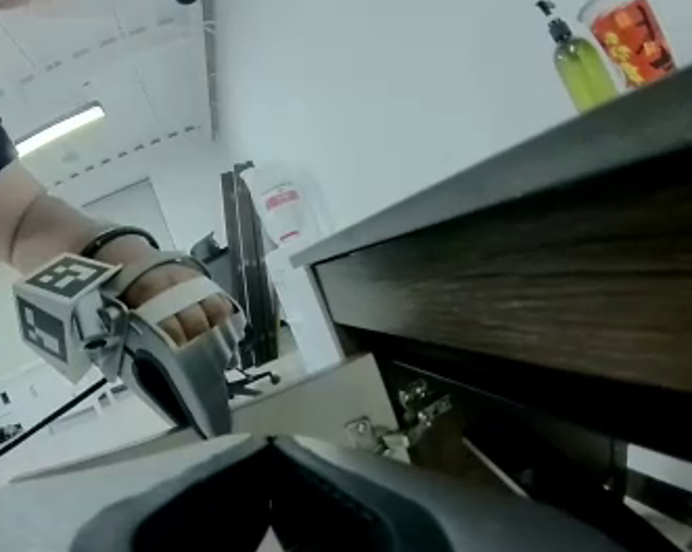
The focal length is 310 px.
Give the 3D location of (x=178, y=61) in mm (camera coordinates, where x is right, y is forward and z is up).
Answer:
(-1453, 2338, 2045)

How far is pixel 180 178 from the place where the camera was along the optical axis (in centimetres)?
361.2

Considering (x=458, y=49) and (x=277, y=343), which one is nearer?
(x=458, y=49)

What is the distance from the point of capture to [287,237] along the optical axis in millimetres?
1644

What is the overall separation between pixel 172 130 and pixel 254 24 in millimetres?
2713

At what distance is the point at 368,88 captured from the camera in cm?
93.9

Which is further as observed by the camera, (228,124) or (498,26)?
(228,124)

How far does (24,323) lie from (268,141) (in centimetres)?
214.2

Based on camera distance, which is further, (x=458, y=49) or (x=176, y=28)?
(x=176, y=28)

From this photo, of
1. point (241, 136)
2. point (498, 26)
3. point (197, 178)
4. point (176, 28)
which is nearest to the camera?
point (498, 26)

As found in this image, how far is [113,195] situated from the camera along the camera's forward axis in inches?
131.72

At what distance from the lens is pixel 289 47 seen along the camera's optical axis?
1.223 m

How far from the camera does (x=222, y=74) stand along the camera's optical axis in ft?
7.623

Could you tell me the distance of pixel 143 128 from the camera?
9.917 feet

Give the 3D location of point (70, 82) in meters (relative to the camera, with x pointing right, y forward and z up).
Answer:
(-1.985, 1.581, 1.524)

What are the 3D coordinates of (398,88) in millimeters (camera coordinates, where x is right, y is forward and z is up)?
(165, 836, 522)

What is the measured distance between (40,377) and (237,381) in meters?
2.470

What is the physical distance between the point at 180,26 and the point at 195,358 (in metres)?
2.891

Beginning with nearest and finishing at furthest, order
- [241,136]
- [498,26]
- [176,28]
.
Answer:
1. [498,26]
2. [176,28]
3. [241,136]

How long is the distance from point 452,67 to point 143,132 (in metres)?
3.833

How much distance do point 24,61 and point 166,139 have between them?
228.5 centimetres

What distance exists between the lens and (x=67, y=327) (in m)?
0.162

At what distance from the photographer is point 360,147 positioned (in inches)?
45.04
